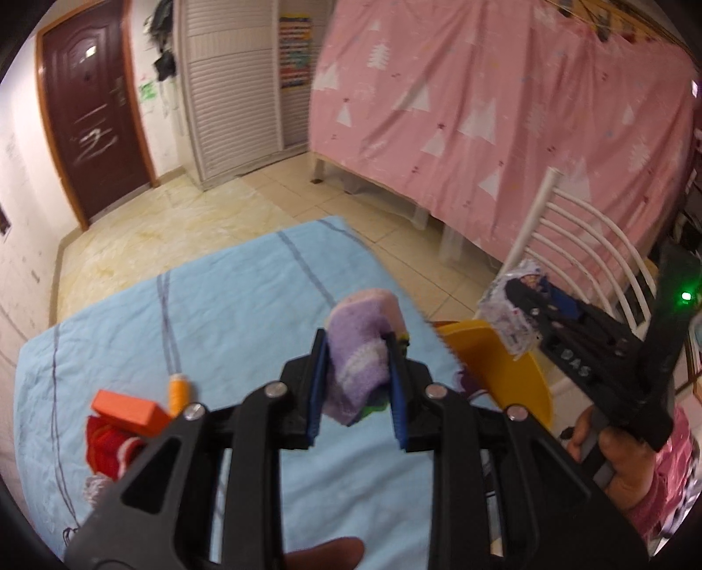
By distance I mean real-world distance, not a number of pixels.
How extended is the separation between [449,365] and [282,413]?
0.191 metres

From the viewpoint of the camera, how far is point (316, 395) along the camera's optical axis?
0.259ft

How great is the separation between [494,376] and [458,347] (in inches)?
4.49

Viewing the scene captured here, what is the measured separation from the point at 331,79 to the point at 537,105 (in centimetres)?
115.9

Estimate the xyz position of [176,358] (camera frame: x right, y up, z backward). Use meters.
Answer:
(-0.169, -0.077, -0.206)

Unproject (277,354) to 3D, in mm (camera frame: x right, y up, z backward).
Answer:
(-67, -68, -223)

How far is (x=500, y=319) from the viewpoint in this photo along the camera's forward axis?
0.198 meters

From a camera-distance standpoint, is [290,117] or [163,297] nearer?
[163,297]

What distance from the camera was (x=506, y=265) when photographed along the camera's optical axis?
1.746ft

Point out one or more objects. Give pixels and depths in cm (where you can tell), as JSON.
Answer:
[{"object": "pink curtain", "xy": [482, 110], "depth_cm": 95.1}, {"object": "orange block", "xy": [127, 410]}, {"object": "orange thread spool", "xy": [177, 392]}, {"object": "light blue sheet", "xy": [211, 307], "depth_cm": 24.9}]

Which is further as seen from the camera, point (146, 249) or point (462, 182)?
point (146, 249)

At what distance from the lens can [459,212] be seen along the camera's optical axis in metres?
1.202

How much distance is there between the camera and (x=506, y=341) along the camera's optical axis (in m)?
0.193

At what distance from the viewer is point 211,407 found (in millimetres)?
182

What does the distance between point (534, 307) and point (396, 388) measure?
144 millimetres

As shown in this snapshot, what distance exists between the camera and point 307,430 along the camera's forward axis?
0.067 metres

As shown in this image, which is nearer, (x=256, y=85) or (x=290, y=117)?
(x=256, y=85)

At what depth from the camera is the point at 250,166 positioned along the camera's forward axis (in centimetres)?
199.7
